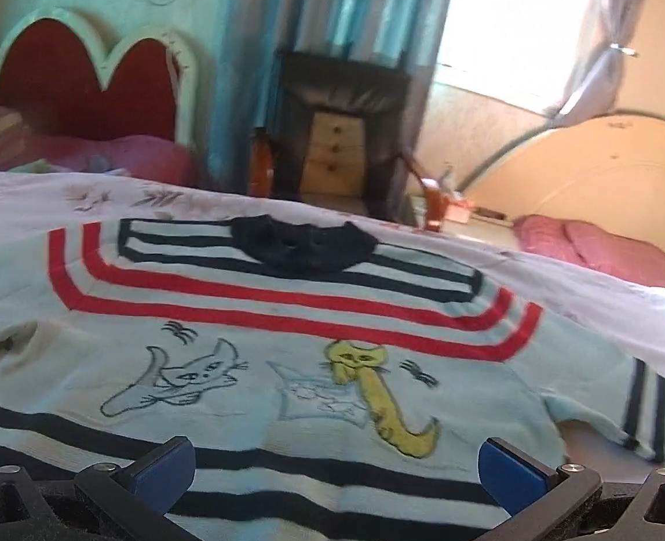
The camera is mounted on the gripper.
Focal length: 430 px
From the camera's viewpoint, the farther of the cream rounded headboard at (628, 167) and the small pale-blue sweater at (245, 335) is the cream rounded headboard.
From the viewpoint, point (393, 70) is farther than point (32, 227) by approximately 95.0 centimeters.
Out of point (222, 428) and the red scalloped headboard at (66, 80), closest to the camera is point (222, 428).
Between the small pale-blue sweater at (245, 335) and the cream rounded headboard at (628, 167), the distance is 187.1 centimeters.
The distance separating the red scalloped headboard at (66, 80) and point (136, 21) is roughly 38.3 centimeters.
In the real scene, point (148, 335) and point (393, 70) are separated by 133.6 centimeters, point to point.
The vector from point (222, 428) to point (274, 387) has a length of 5.0 centimeters.
Between point (274, 387) and point (581, 8), the one that lies farther from the camera is point (581, 8).
